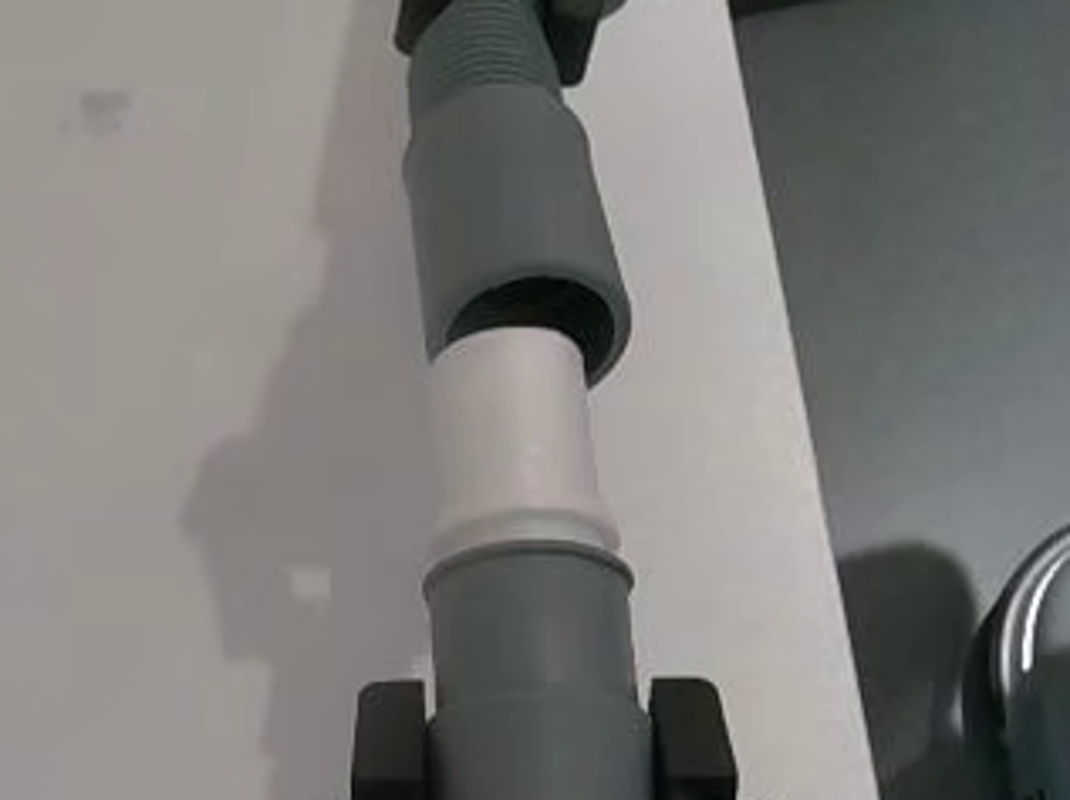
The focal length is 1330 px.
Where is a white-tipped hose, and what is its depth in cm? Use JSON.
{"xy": [511, 403], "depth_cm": 18.5}
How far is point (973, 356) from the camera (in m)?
1.027
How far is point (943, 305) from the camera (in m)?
1.042
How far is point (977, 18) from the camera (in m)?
1.122
